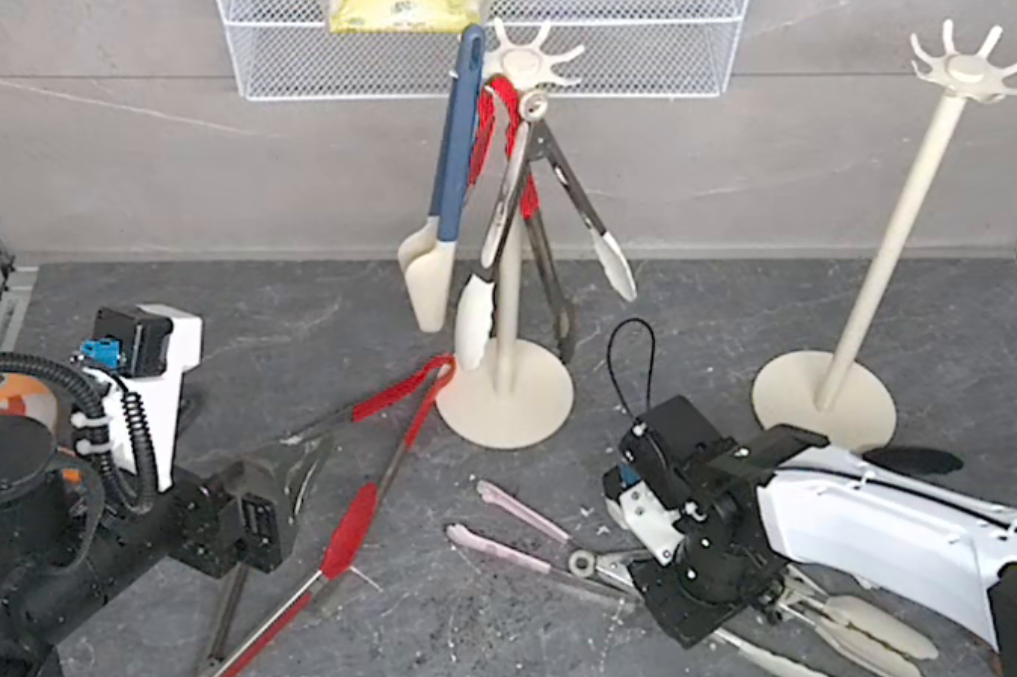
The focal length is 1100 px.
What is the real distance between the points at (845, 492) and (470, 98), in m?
0.379
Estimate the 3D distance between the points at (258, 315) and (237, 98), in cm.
28.9
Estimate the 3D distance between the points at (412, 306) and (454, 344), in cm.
5.5
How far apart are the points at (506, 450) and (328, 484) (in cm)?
17.4
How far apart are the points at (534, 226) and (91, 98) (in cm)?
51.0
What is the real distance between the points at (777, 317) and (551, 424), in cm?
29.3
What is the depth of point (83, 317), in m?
1.190
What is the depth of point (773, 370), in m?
1.132
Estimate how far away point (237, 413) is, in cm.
109.8
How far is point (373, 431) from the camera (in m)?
1.085
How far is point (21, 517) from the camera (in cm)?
48.1
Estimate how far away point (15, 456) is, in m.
0.486
